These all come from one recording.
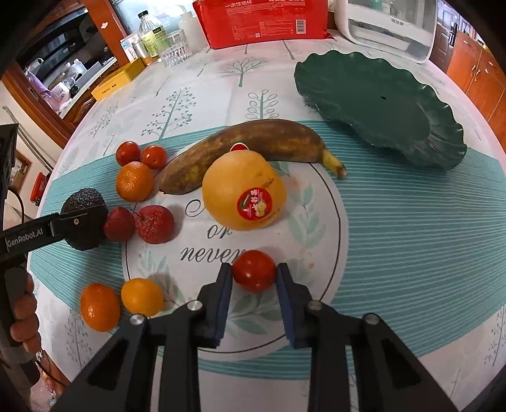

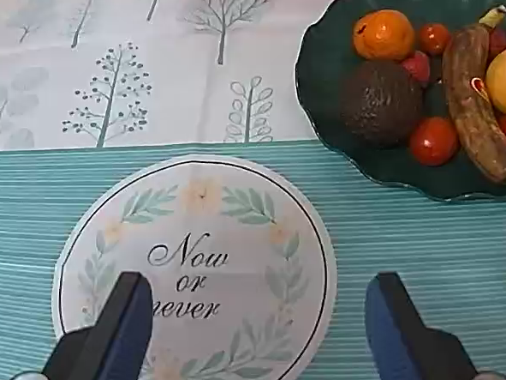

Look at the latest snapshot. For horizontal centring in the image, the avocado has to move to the left.
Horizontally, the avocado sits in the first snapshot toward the left.
